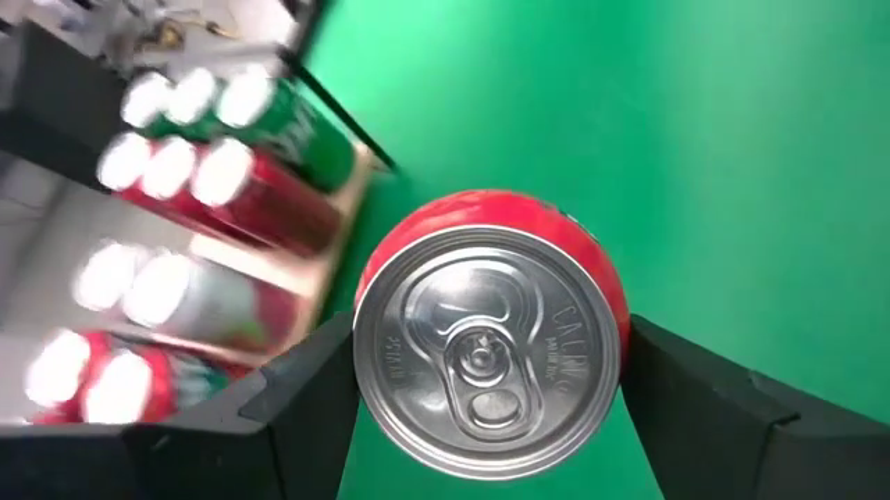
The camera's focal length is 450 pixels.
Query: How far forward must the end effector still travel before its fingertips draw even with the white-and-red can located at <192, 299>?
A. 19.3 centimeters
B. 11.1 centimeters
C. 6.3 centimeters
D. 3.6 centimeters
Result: A
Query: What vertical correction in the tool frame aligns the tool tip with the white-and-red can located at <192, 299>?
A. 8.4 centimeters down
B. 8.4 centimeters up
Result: A
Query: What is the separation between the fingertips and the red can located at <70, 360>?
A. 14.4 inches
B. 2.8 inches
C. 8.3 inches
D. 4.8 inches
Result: A
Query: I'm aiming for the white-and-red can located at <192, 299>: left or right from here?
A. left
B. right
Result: A
